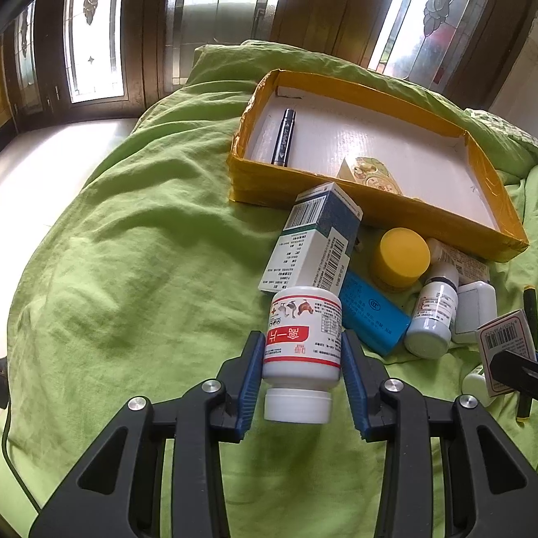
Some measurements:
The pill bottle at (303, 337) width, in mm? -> 32 mm
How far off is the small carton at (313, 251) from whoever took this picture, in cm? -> 13.9 cm
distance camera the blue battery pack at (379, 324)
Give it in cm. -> 15.9 cm
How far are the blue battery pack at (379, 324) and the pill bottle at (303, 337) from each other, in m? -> 0.076 m
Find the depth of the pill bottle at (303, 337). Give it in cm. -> 10.2 cm
